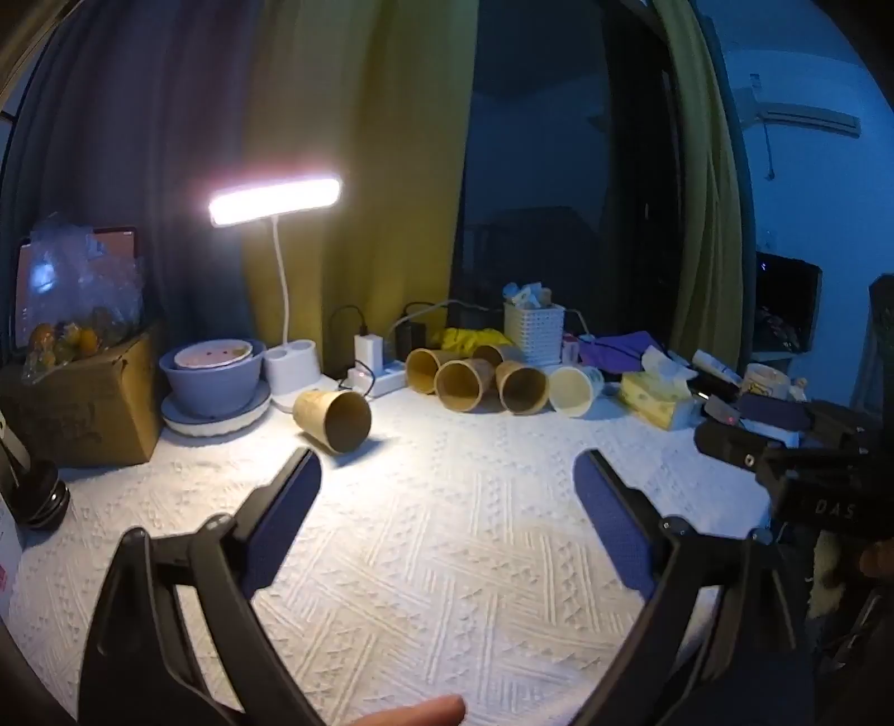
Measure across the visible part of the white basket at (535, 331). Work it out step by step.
True span: about 11.7 cm
Opposite edges: (504, 333), (561, 336)
Apparent span = sqrt((561 - 504)^2 + (336 - 333)^2) = 57 px
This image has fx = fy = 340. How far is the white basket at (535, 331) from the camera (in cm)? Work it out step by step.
Distance from the camera = focal length * true span / apparent span = 340 * 11.7 / 57 = 69.8 cm
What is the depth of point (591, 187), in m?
1.06
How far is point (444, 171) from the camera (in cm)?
51.9
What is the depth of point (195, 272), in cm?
41.2
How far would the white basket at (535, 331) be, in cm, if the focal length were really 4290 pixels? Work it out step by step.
Distance from the camera = focal length * true span / apparent span = 4290 * 11.7 / 57 = 880.6 cm
